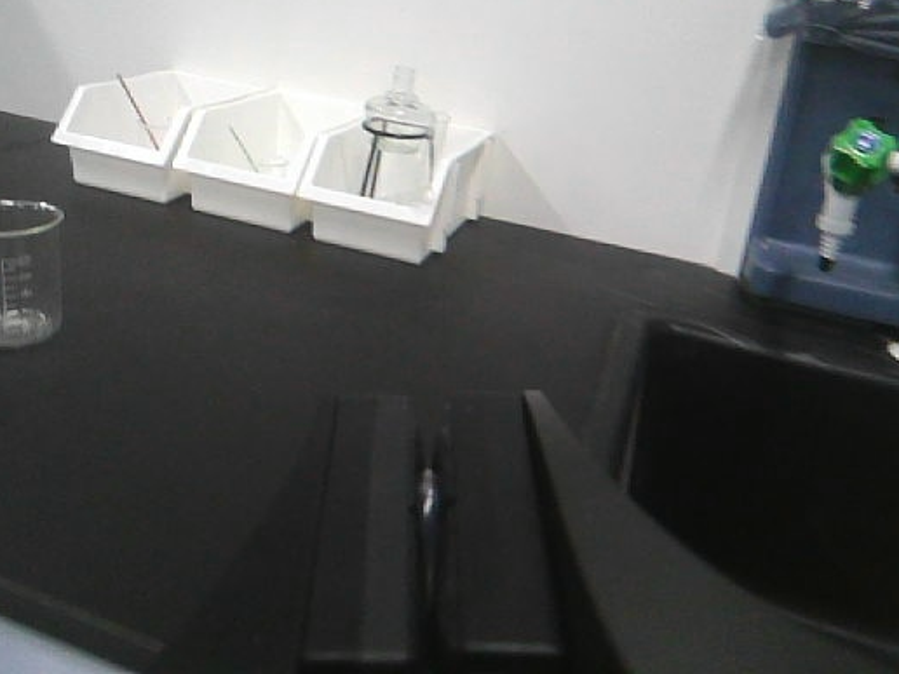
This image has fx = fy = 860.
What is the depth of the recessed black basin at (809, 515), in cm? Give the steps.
Real span: about 23.8 cm
Edge pixels: (787, 606), (846, 373)
Span in the image = sqrt((846 - 787)^2 + (606 - 373)^2) = 240 px
Distance = focal length * real span / span in the image = 860 * 23.8 / 240 = 85.3 cm
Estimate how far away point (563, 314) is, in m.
0.856
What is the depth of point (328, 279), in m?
0.866
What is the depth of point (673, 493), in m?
0.848
